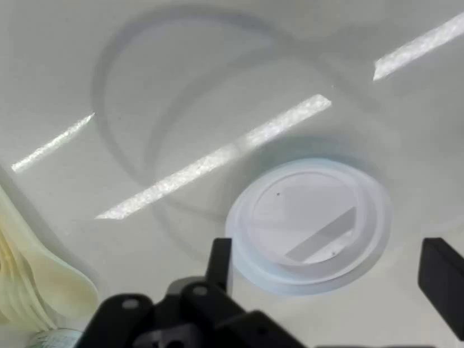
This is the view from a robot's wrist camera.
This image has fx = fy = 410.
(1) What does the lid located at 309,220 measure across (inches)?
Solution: approx. 3.9 inches
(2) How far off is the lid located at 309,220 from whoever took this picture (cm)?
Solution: approx. 24.5 centimetres
